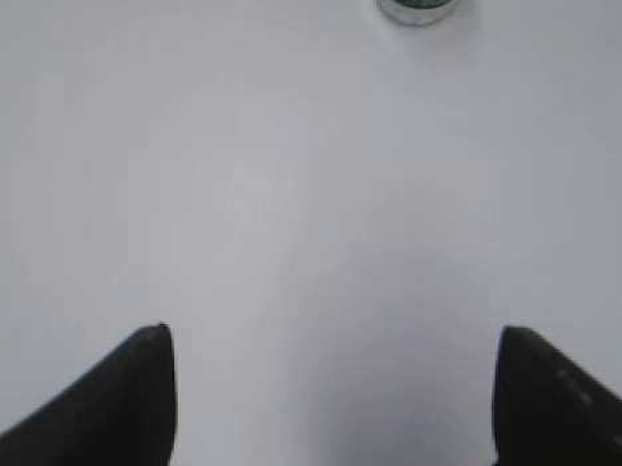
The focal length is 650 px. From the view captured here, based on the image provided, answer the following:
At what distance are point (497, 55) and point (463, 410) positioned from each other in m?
0.23

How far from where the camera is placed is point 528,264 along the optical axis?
0.40m

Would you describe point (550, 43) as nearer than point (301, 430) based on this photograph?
No

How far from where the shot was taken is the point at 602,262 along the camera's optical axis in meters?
0.40

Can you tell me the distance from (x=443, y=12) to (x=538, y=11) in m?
0.07

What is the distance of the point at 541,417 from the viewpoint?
97 mm

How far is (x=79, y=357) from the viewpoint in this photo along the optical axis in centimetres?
39.3

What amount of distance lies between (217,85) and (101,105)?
0.08m

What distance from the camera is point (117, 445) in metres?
0.09

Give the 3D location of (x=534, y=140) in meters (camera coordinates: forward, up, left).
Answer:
(0.418, 0.060, -0.144)

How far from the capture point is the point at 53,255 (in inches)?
16.02

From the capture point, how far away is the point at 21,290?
40.2 cm

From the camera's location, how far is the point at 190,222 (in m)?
0.41

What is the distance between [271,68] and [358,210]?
0.11 metres

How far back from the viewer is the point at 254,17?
0.44 meters

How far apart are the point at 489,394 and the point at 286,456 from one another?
0.12 m

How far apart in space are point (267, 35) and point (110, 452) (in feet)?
1.25

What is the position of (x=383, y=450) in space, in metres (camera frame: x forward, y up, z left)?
(0.380, -0.124, -0.041)

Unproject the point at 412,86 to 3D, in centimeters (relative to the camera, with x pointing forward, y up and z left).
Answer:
(42.7, 9.7, -6.7)

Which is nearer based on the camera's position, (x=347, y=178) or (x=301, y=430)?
(x=301, y=430)
